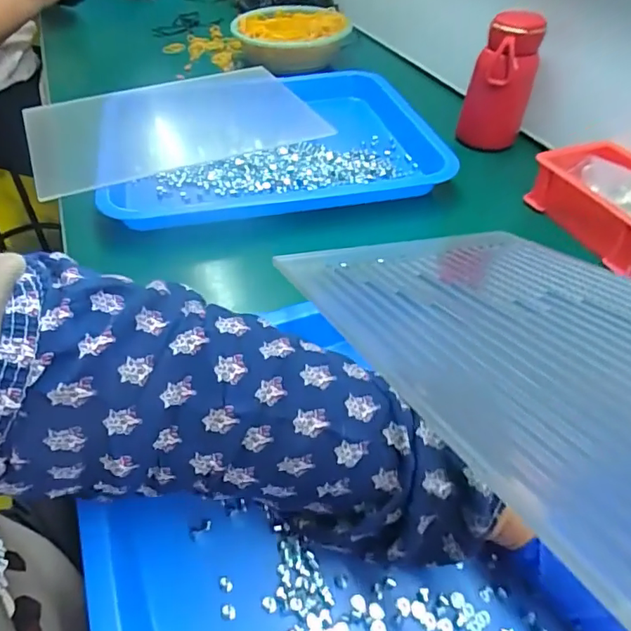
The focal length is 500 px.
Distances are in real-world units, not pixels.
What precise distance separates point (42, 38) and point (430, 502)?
43.06 inches

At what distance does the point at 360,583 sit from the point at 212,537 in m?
0.086

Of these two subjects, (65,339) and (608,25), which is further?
(608,25)

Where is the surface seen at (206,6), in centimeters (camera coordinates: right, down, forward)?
(-25.3, -70.2, 107.8)

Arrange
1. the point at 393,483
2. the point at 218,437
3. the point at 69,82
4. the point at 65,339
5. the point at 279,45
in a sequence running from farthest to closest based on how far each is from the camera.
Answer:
the point at 69,82 > the point at 279,45 > the point at 393,483 > the point at 218,437 > the point at 65,339

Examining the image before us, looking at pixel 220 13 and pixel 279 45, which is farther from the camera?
pixel 220 13

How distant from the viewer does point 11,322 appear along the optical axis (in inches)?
7.25

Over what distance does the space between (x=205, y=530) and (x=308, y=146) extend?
1.491 feet

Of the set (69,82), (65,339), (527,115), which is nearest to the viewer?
(65,339)

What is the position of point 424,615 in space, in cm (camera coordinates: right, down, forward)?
(5.4, 15.4, 28.2)

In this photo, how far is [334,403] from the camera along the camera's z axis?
250mm

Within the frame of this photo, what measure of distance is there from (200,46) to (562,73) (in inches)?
23.45

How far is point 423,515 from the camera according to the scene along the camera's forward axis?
255 millimetres

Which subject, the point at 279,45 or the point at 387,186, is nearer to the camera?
the point at 387,186

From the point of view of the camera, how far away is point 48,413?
0.647 ft

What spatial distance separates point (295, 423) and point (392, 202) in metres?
0.381

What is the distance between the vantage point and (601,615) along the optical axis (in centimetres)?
25.1

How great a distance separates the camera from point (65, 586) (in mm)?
345

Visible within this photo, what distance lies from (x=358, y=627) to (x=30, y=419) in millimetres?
196

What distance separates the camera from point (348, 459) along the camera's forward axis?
24.6cm

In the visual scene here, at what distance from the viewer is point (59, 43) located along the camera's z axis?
3.161 ft

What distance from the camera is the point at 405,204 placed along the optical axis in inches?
22.55

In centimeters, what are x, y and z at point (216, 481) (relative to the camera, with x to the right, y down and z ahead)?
(-5.0, 8.0, 24.8)
